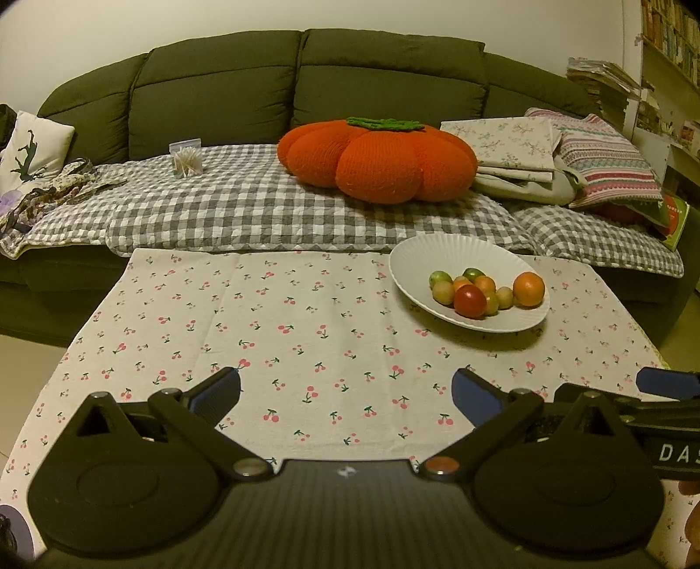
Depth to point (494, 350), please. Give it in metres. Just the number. 0.330
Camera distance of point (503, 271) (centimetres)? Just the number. 42.4
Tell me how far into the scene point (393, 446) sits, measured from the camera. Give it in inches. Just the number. 9.5
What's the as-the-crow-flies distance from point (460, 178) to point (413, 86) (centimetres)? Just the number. 54.1
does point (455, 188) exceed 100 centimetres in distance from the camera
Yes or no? no
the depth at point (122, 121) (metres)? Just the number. 0.795
